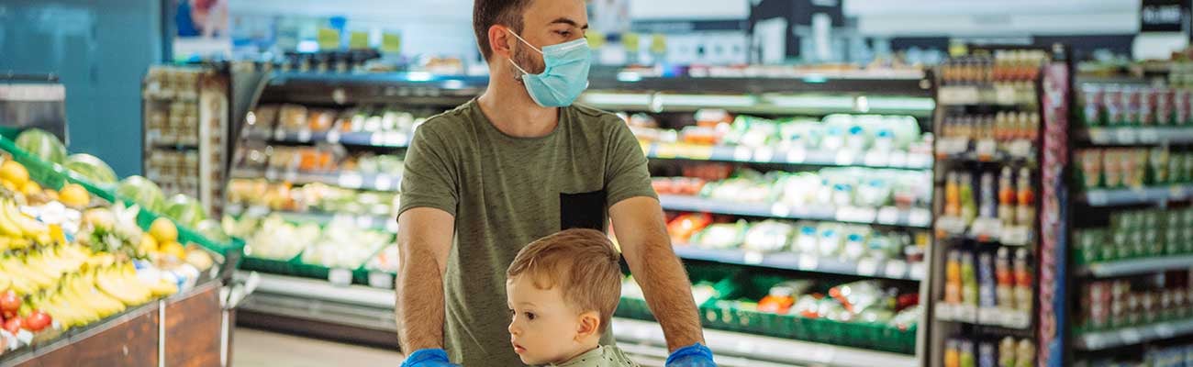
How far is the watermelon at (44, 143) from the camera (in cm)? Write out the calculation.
Opposite edges: (18, 133), (67, 156)
Real size ≈ 20.9 cm
Size in the image = √((67 - 18)² + (156 - 133)²) = 54 px
Focal length ≈ 1100 px
Depth = focal length × real size / size in the image = 1100 × 20.9 / 54 = 425.7 cm
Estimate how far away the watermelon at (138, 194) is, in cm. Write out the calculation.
Opposite edges: (118, 182), (164, 206)
Real size ≈ 20.6 cm
Size in the image = √((164 - 118)² + (206 - 182)²) = 52 px
Depth = focal length × real size / size in the image = 1100 × 20.6 / 52 = 435.8 cm
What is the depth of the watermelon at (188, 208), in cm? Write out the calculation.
Opposite edges: (168, 198), (201, 221)
Real size ≈ 16.7 cm
Size in the image = √((201 - 168)² + (221 - 198)²) = 40 px
Depth = focal length × real size / size in the image = 1100 × 16.7 / 40 = 459.2 cm
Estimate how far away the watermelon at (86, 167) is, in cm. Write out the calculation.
Opposite edges: (67, 156), (117, 181)
Real size ≈ 22.2 cm
Size in the image = √((117 - 67)² + (181 - 156)²) = 56 px
Depth = focal length × real size / size in the image = 1100 × 22.2 / 56 = 436.1 cm
